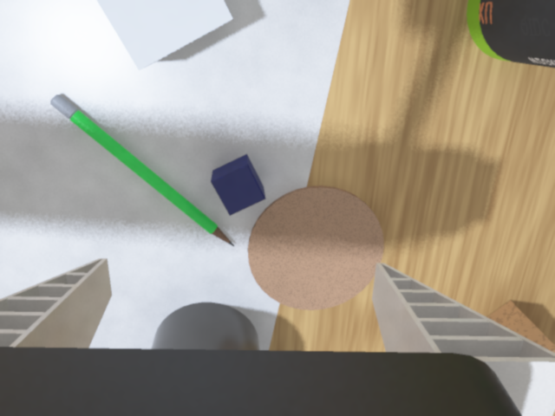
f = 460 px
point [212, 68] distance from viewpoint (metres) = 0.270
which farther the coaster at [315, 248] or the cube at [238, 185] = coaster
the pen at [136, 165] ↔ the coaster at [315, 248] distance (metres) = 0.129
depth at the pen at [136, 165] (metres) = 0.280
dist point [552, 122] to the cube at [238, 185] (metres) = 0.210
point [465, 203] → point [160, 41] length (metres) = 0.224
